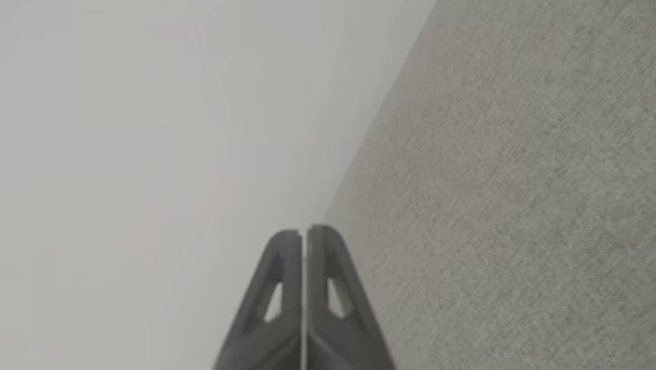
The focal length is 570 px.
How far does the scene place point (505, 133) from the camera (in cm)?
25.7

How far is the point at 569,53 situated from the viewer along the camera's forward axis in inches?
9.13

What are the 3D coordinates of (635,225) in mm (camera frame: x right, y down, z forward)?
(95, 12, 183)

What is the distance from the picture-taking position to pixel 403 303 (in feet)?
0.97

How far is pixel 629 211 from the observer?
0.19m

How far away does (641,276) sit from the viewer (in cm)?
17.8

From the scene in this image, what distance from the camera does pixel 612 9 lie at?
21.6cm

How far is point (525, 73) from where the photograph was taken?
0.26 m

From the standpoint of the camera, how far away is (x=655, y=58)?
192 mm

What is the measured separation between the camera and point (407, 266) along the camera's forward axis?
1.001 feet

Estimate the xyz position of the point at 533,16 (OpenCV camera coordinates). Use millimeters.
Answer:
(94, -77, 264)

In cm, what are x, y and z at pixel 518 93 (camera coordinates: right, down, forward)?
(8.4, -4.1, 25.6)
